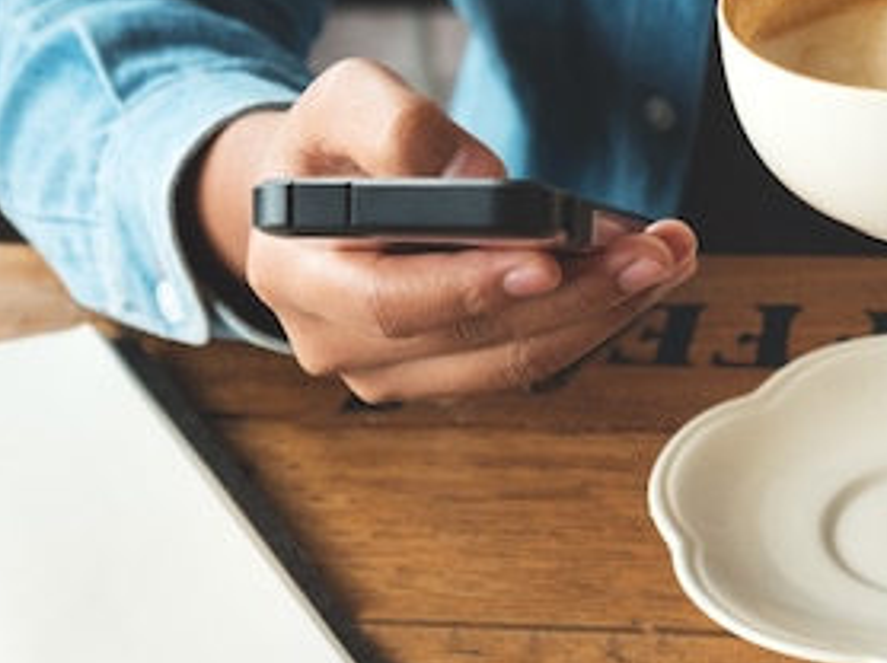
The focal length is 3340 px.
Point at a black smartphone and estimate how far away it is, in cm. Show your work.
Position in the image: (435, 211)
Endpoints: (253, 205), (642, 221)
Size in pixels = sqrt((642 - 253)^2 + (221 - 205)^2) = 389 px
Actual size ≈ 10.0 cm
Distance from the camera = focal length * actual size / size in pixels = 3340 * 10.0 / 389 = 85.9 cm
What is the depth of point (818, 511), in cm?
93.4
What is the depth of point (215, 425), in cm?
100.8
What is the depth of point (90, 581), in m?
0.922
